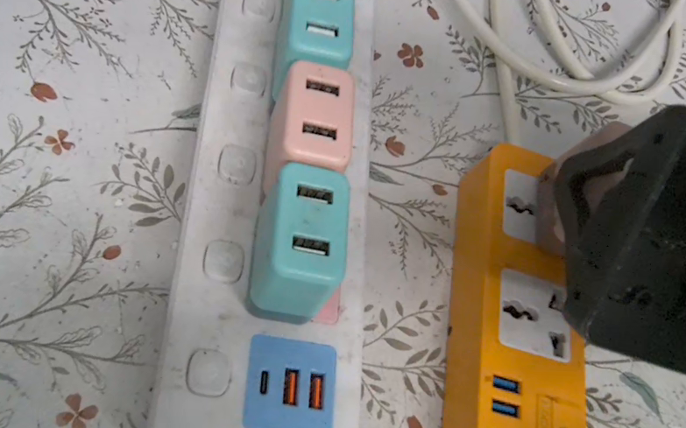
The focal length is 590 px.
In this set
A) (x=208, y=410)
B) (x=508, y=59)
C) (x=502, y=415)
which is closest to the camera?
(x=208, y=410)

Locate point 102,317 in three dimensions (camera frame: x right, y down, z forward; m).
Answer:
(-0.100, 0.041, 0.232)

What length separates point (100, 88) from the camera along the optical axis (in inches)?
10.88

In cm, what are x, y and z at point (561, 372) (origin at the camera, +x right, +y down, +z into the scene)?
(8.9, 6.3, 25.4)

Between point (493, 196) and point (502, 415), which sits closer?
point (502, 415)

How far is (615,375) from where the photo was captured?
0.30 m

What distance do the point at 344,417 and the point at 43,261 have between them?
0.451 ft

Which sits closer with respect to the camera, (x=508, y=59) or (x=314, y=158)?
(x=314, y=158)

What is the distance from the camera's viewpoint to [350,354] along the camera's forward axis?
22.9cm

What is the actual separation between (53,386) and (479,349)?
0.17m

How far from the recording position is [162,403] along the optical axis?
0.650 ft

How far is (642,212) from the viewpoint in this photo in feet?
0.53

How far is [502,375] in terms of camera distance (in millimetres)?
244

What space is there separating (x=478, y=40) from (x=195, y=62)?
0.564 ft

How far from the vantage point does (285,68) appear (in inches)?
9.16

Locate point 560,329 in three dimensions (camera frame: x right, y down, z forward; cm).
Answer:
(9.2, 4.8, 26.2)

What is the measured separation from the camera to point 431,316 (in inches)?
11.11

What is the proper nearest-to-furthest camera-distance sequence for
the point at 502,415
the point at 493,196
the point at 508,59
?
the point at 502,415
the point at 493,196
the point at 508,59

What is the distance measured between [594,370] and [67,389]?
243 millimetres

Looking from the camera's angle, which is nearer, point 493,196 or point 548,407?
point 548,407

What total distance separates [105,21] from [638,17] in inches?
13.51

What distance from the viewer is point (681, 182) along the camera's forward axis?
161mm

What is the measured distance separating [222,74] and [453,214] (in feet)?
0.44
